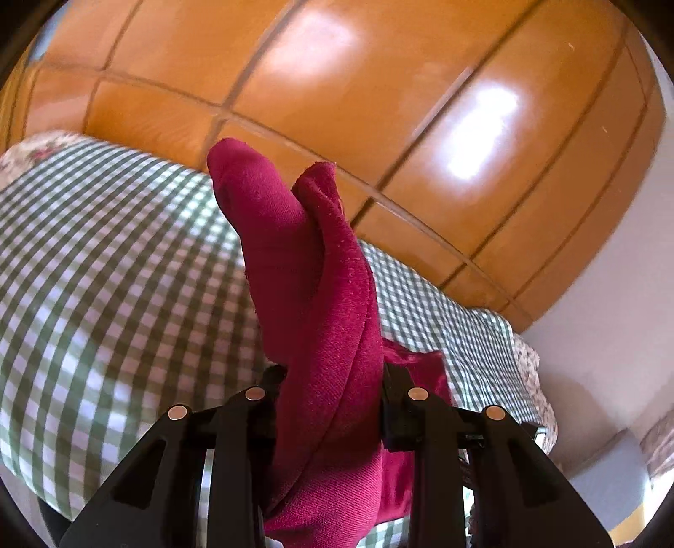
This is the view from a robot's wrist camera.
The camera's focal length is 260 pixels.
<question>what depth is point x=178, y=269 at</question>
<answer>0.262 metres</answer>
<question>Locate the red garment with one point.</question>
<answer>x=324, y=320</answer>
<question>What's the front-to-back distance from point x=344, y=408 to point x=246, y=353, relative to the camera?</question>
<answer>0.168 metres</answer>
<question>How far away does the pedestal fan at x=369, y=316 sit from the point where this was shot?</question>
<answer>I'd need a view that shows the pedestal fan, and this one doesn't.</answer>
